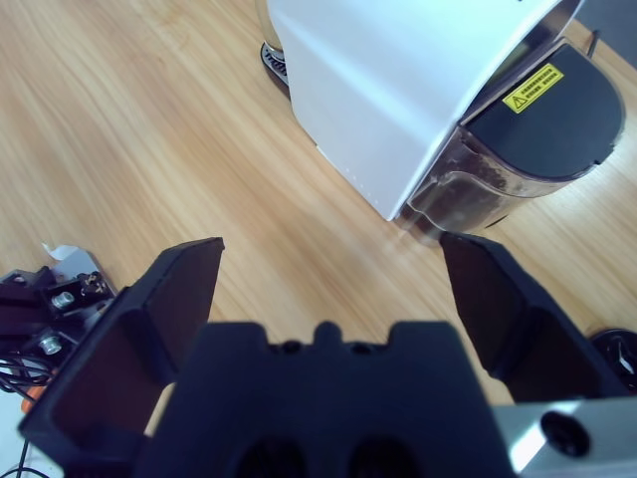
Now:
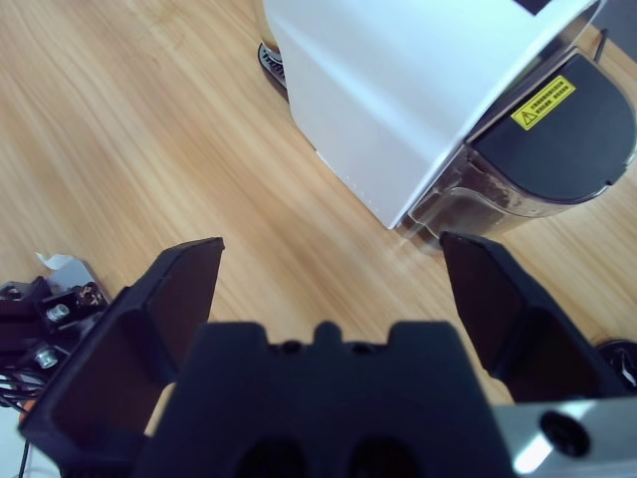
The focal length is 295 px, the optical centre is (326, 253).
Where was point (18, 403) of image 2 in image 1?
[22, 388]
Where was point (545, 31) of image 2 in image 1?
[529, 17]
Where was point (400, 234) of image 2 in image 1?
[399, 226]
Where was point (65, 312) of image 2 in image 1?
[70, 299]
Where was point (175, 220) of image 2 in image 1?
[179, 212]
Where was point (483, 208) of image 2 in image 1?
[478, 191]
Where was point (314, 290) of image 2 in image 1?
[314, 280]
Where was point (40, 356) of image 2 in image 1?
[44, 342]
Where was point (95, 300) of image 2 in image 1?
[99, 288]
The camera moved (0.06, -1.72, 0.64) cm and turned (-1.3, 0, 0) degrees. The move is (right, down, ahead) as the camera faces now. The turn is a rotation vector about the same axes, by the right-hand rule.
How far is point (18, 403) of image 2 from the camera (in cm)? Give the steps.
Match in image 1: (22, 388)
Lens distortion: too large to triangulate
Depth by eye: about 24.3 cm
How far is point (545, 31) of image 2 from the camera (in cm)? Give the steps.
Match in image 1: (529, 17)
Lens distortion: too large to triangulate
Depth by eye: about 11.8 cm
